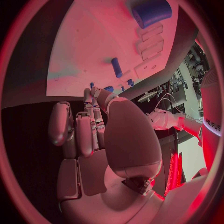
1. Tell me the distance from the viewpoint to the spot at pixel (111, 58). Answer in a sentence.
From the viewpoint of this photo, the spot at pixel (111, 58) is 0.139 meters away.
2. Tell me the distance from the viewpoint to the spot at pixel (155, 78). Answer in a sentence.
From the viewpoint of this photo, the spot at pixel (155, 78) is 0.357 meters away.
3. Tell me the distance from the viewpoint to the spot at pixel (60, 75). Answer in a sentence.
From the viewpoint of this photo, the spot at pixel (60, 75) is 0.121 meters away.
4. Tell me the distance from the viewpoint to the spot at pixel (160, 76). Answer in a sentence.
From the viewpoint of this photo, the spot at pixel (160, 76) is 0.347 meters away.
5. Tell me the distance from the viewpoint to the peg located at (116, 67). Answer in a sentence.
From the viewpoint of this photo, the peg located at (116, 67) is 0.127 meters away.
